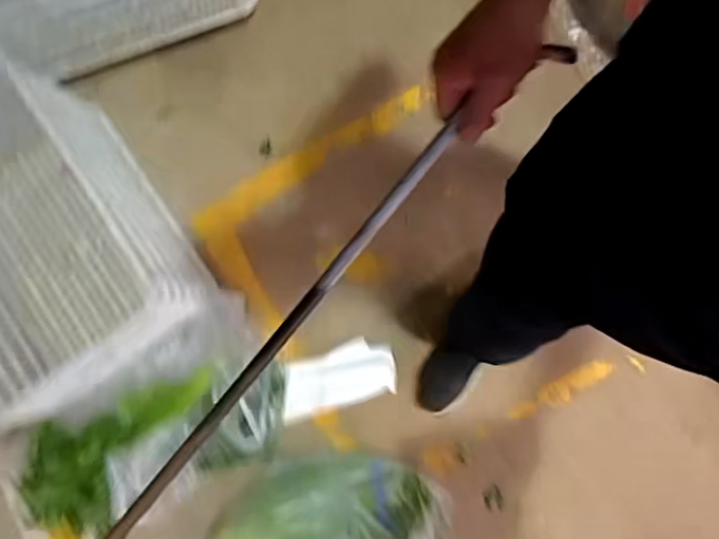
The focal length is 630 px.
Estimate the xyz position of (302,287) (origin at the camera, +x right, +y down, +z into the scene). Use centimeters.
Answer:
(-11.6, 3.1, 142.5)

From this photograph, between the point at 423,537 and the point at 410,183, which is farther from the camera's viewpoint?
the point at 423,537

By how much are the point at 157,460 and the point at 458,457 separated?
599 mm

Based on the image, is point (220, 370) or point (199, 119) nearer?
point (220, 370)

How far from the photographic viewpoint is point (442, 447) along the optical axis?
1.308 m

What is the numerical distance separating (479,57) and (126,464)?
115.8 cm

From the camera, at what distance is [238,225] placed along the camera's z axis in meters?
1.399

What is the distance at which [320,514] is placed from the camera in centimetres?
124.5

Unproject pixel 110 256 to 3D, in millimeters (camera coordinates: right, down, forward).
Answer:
(-543, -39, 1467)

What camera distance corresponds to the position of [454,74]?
1.545 ft

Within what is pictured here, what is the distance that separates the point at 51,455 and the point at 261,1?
1005 mm

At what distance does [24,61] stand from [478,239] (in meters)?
0.966

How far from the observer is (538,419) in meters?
1.310

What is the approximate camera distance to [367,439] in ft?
4.334

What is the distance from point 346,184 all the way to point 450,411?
1.720 ft

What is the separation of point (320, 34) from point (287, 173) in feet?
1.131

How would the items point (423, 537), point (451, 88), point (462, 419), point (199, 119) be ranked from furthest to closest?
point (199, 119) → point (462, 419) → point (423, 537) → point (451, 88)

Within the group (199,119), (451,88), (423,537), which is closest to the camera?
(451,88)

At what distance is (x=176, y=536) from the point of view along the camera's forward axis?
1.451m

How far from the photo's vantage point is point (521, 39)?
45.4cm

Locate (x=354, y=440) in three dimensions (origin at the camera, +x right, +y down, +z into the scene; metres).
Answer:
(-0.001, 0.336, 1.328)

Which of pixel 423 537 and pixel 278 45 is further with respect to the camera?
pixel 278 45

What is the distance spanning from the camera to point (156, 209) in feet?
4.528
